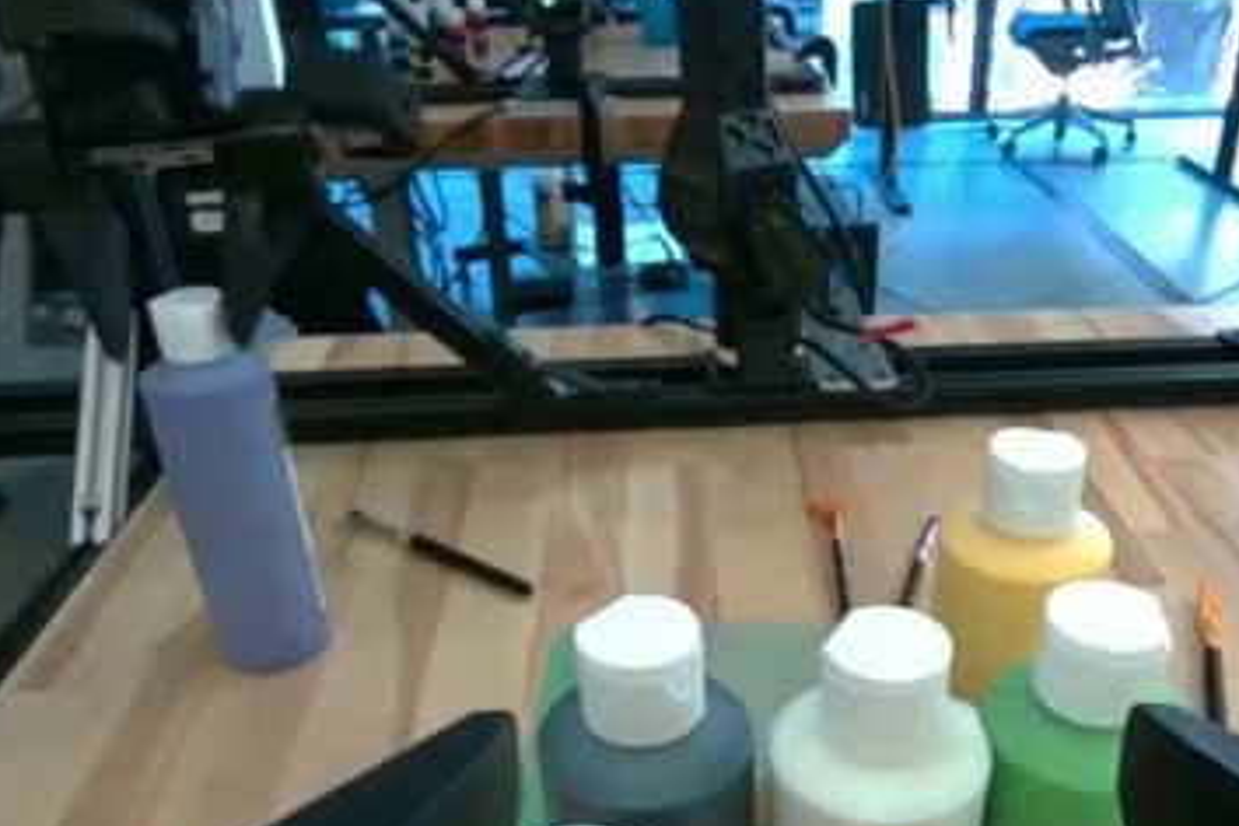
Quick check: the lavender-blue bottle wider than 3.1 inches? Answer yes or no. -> No.
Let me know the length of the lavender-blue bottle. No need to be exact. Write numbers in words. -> Six inches.
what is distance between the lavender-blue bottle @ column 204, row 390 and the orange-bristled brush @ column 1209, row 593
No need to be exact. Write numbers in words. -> Eighteen inches.
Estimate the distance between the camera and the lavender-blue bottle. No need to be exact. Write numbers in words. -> Seventeen inches.
